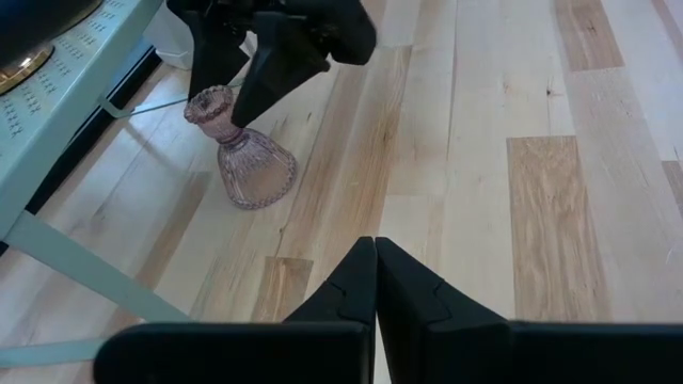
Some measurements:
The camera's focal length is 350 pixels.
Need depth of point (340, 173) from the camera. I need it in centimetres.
Approximately 30.9 cm.
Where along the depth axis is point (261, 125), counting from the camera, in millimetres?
Looks like 384 mm.
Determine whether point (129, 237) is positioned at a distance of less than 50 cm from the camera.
Yes.
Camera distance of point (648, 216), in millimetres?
I'd estimate 214 mm.
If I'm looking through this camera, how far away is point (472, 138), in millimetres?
I'd estimate 290 mm.
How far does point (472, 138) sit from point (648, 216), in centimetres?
Looks like 12.8 cm.
